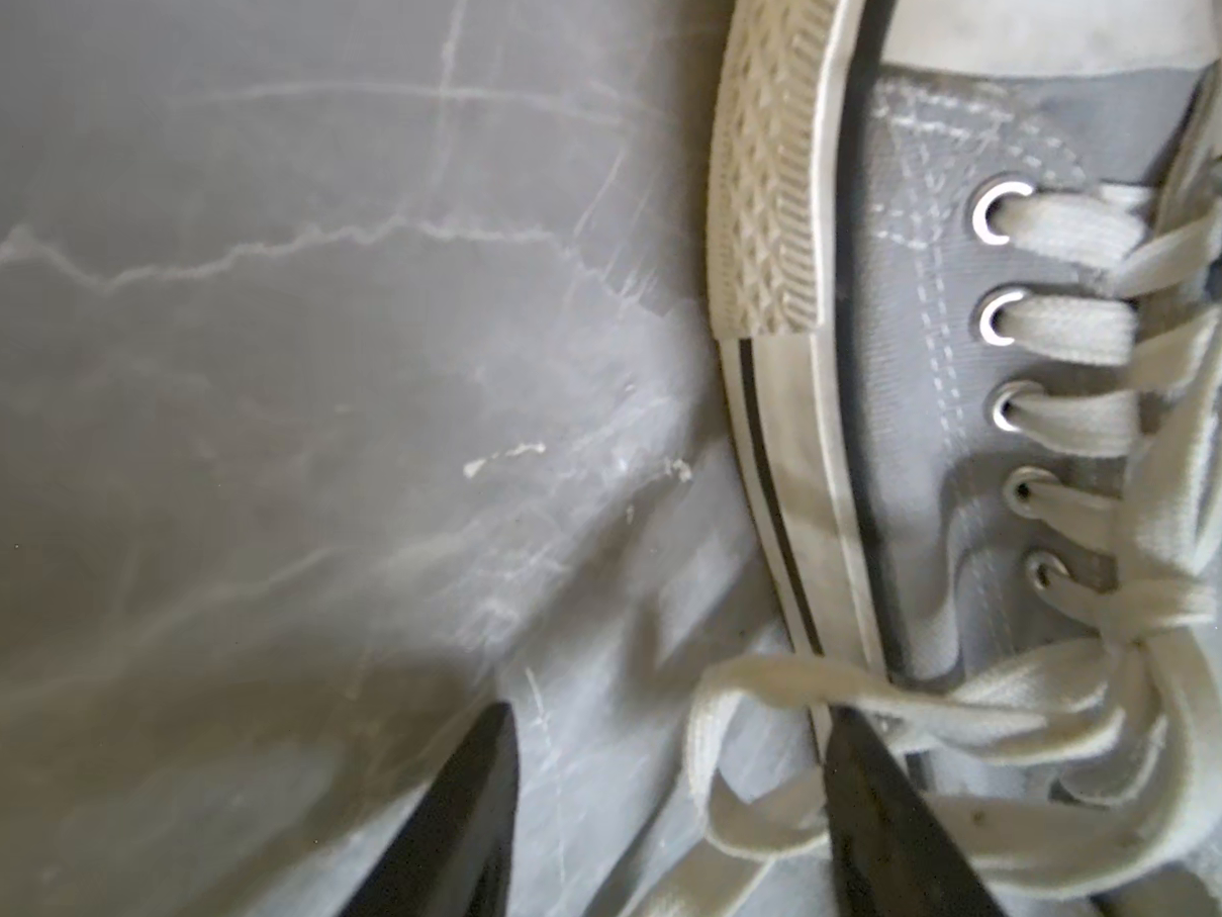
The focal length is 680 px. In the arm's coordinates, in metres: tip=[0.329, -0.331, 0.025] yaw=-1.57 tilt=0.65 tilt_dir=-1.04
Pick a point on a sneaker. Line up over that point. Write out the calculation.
Sneaker: at (976, 211)
Going straight down, the gripper lands at: (604, 678)
Error right in the picture: about 0.041 m
Error up in the picture: about 0.069 m
Picture right, in the arm's axes = (cos(yaw), sin(yaw)) = (cos(-1.57), sin(-1.57)) = (0.001, -1.000)
Picture up, in the arm's axes = (-sin(yaw), cos(yaw)) = (1.000, 0.001)
Move = error right * picture right + error up * picture up = 0.041 * (0.001, -1.000) + 0.069 * (1.000, 0.001) = (0.069, -0.041) m
Goal = tip + move = (0.329, -0.331) + (0.069, -0.041) = (0.398, -0.372) m
Distance to move = sqrt(0.069^2 + (-0.041)^2) = 0.080 m
Lined up before moving (within 0.02 m)? 0.080 >= 0.02, so no
